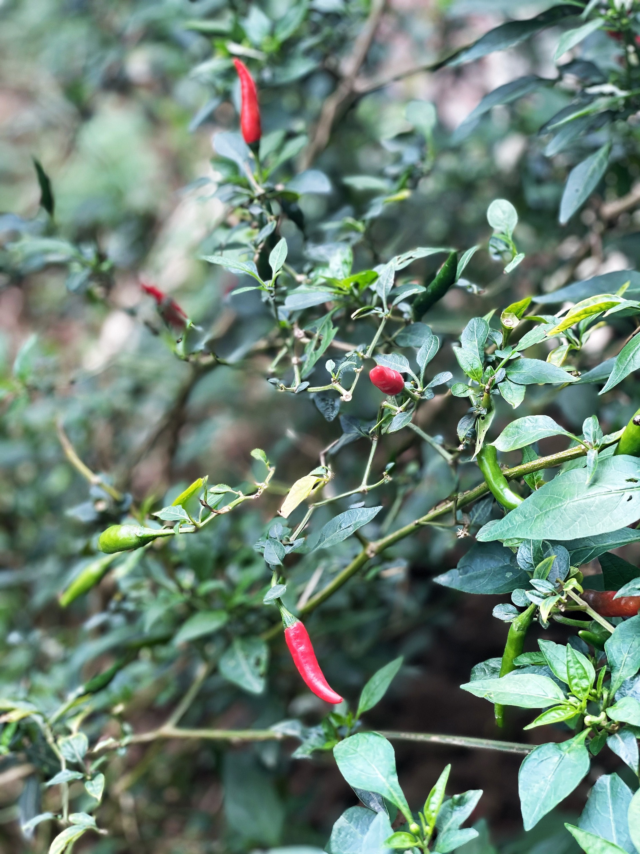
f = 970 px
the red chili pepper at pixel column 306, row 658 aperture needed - 10 millimetres
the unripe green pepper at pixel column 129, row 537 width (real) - 10 millimetres
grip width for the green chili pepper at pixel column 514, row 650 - 7 millimetres
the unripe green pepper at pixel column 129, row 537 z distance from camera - 413 millimetres
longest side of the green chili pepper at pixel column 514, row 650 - 52 millimetres
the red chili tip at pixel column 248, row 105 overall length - 44 millimetres
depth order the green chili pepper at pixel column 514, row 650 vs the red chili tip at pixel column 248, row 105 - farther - The red chili tip
